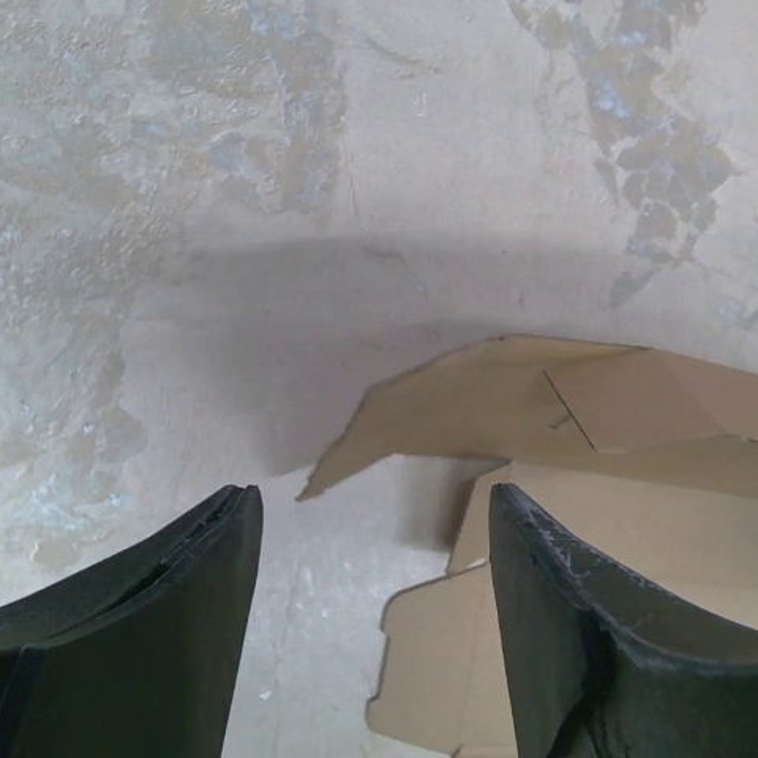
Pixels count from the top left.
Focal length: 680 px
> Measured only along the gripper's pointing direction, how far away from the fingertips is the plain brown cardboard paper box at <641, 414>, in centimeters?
4.3 centimetres.
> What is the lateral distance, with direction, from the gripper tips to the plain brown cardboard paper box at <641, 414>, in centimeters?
Right 7.4 centimetres.
